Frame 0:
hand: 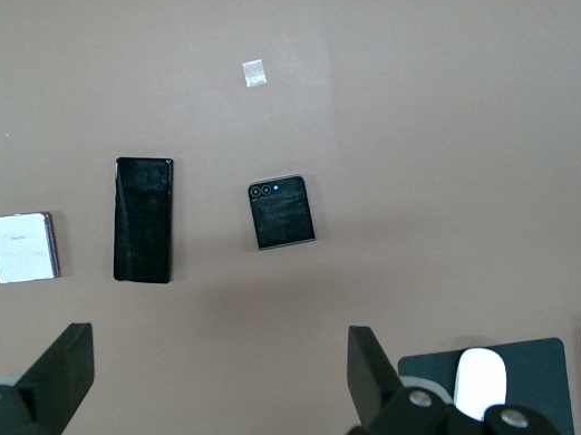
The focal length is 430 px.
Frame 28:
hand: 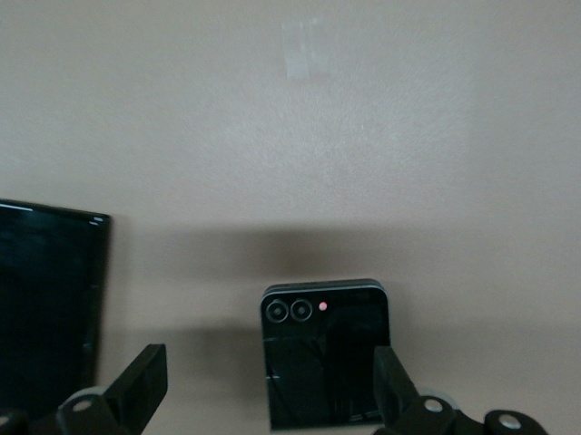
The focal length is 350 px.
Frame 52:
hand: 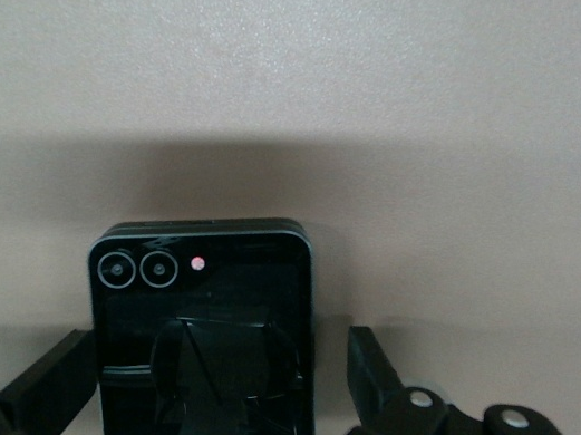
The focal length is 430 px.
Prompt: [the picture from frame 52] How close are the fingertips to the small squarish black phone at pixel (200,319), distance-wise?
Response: 3.5cm.

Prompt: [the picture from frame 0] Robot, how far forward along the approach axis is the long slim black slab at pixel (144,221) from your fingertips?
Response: 37.7cm.

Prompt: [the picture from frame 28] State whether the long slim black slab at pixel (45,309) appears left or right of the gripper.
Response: Left.

